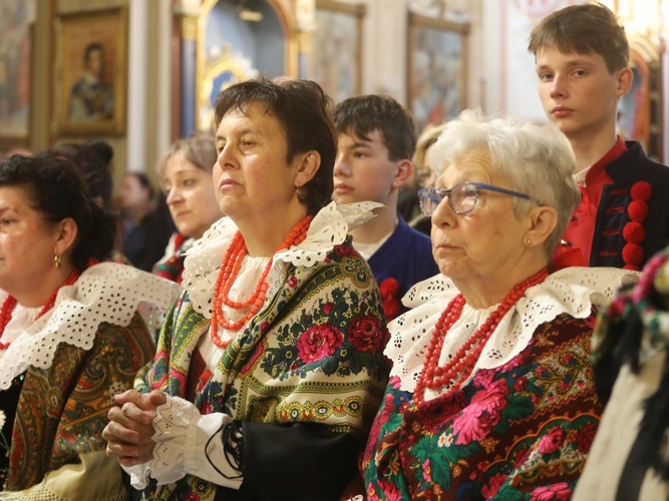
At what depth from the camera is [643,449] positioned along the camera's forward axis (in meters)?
1.52

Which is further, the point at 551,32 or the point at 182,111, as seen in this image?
the point at 182,111

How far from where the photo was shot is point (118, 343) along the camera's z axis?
325 centimetres

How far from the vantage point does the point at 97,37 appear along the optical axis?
34.6ft

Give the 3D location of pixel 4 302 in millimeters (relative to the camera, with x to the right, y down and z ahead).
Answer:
(-1186, 186, 3565)

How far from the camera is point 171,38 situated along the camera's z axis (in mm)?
10707

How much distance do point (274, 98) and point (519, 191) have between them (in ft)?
2.63

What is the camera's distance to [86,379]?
315 cm

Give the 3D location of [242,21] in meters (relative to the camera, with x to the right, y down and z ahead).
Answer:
(-1.11, -2.75, 11.94)

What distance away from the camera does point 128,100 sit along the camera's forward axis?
10481mm

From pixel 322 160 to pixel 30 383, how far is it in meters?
1.17

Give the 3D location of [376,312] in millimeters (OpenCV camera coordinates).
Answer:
(118, 172, 2786)

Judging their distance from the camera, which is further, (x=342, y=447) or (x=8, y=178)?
(x=8, y=178)

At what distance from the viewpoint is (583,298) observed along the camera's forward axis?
2320mm

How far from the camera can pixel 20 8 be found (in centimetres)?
1064

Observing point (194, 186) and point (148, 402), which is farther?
point (194, 186)

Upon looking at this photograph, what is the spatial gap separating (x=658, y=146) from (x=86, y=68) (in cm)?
768

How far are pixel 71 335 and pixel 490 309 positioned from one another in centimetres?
139

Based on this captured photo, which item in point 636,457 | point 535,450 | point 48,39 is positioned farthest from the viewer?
point 48,39

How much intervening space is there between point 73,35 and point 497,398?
9331 mm

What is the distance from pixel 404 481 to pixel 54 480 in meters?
1.21

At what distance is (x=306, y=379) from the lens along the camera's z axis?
262cm

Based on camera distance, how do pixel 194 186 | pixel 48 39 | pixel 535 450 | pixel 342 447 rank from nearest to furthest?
1. pixel 535 450
2. pixel 342 447
3. pixel 194 186
4. pixel 48 39
